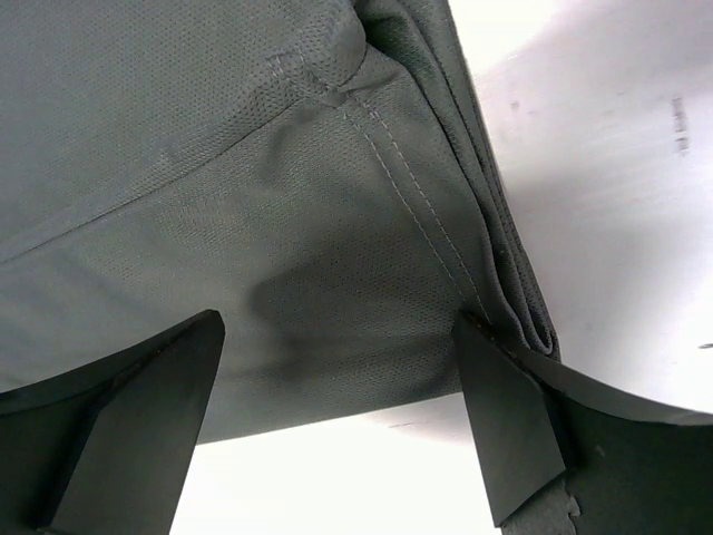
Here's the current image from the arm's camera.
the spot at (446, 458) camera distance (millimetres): 177
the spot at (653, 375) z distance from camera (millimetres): 142
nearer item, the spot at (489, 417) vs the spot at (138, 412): spot at (138, 412)
